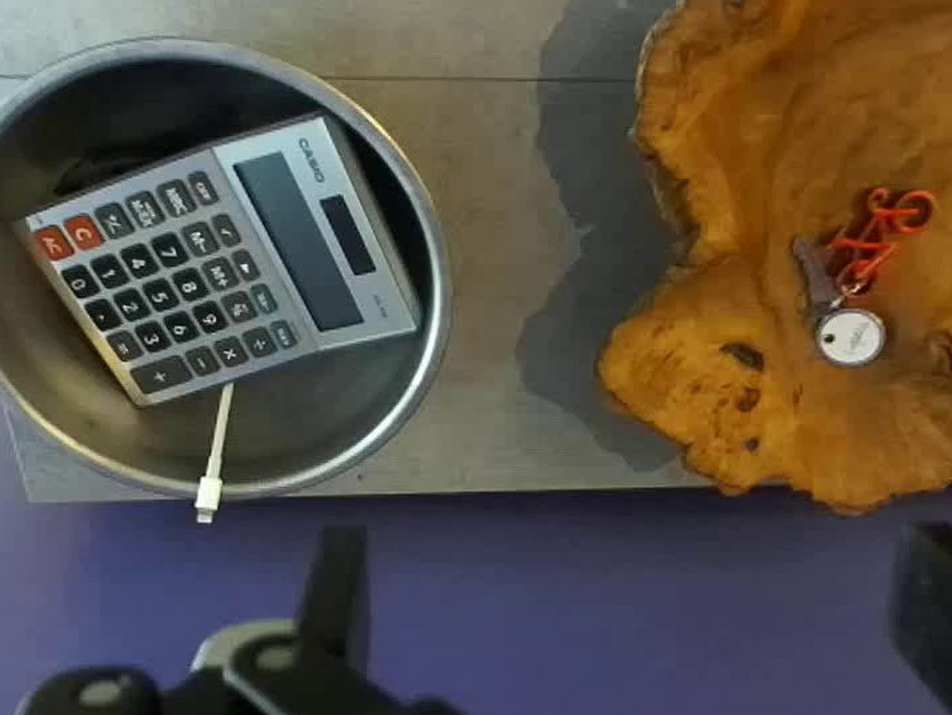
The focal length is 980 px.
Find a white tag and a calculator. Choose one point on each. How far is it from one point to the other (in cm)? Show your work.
White tag: pixel (847, 330), depth ≈ 47.5 cm
Calculator: pixel (219, 260), depth ≈ 40.4 cm
Difference in the image plane ≈ 28.9 cm
Depth difference = 47.5 − 40.4 = 7.1 cm
Total distance = √(difference in the image plane² + depth difference²) = √(28.9² + 7.1²) = 29.8 cm
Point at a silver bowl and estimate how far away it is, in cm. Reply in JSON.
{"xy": [154, 96], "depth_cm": 39.0}
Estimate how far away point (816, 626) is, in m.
0.499
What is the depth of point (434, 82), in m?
0.418
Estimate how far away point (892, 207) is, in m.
0.450
